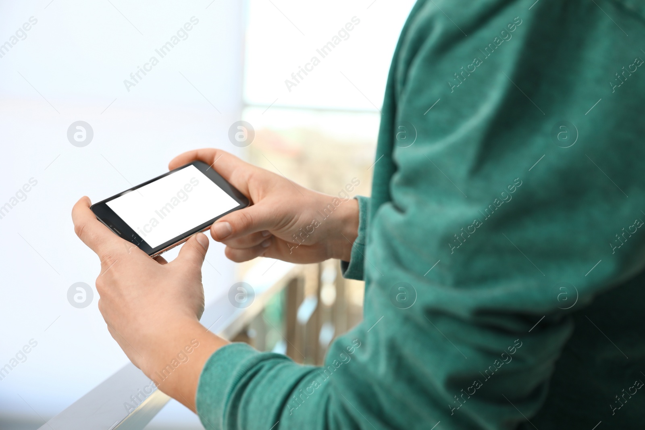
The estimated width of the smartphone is 6.2 centimeters.
